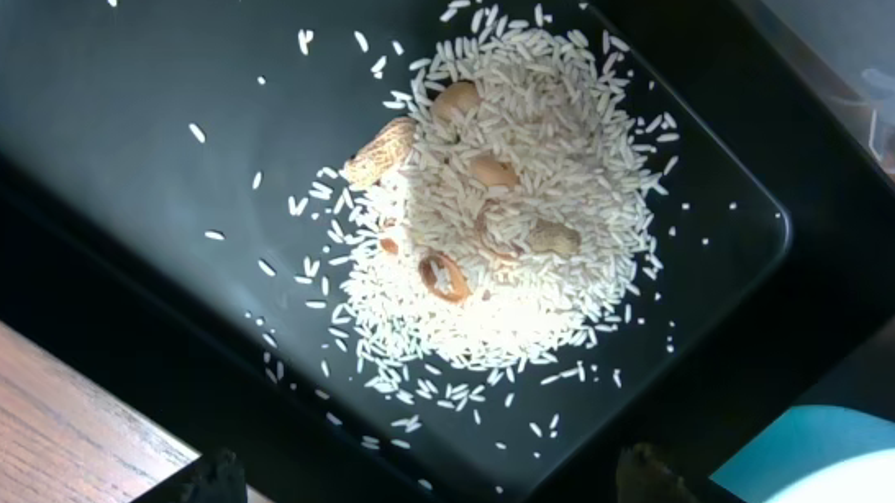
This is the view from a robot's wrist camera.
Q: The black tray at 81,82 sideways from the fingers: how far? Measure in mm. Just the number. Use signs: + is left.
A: 109
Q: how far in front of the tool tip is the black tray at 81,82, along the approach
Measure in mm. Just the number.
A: 106
